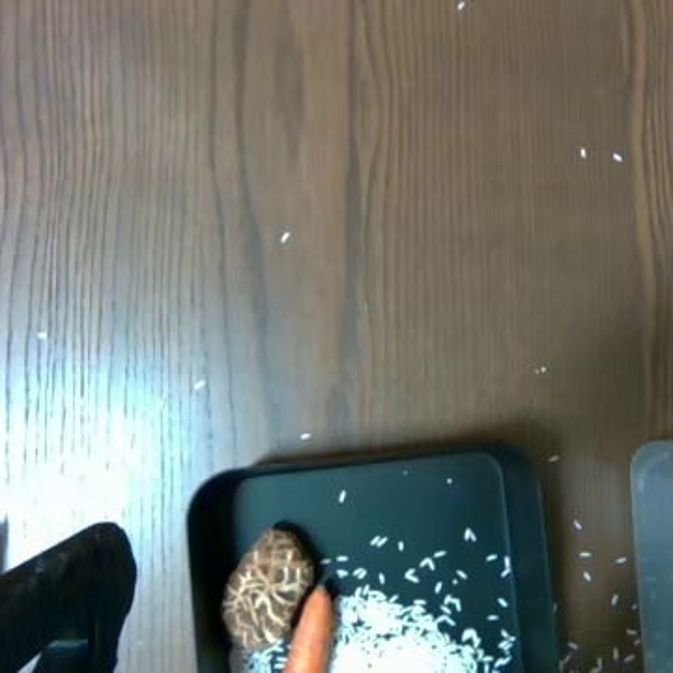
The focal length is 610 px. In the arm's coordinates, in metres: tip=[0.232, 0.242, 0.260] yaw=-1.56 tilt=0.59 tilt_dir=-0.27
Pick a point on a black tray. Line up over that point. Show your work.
Black tray: pixel (427, 496)
Spot straight below the gripper: (335, 442)
Error right in the picture ≈ 0.055 m
Error up in the picture ≈ -0.031 m
Picture right, in the arm's axes = (cos(yaw), sin(yaw)) = (cos(-1.56), sin(-1.56)) = (0.011, -1.000)
Picture up, in the arm's axes = (-sin(yaw), cos(yaw)) = (1.000, 0.011)
Move = error right × picture right + error up × picture up = 0.055 × (0.011, -1.000) + (-0.031) × (1.000, 0.011) = (-0.030, -0.055) m
Goal = tip + move = (0.232, 0.242) + (-0.030, -0.055) = (0.202, 0.187) m
Length of the move = √((-0.030)² + (-0.055)²) = 0.063 m
Lined up already (within 0.02 m)? 0.063 ≥ 0.02, so no
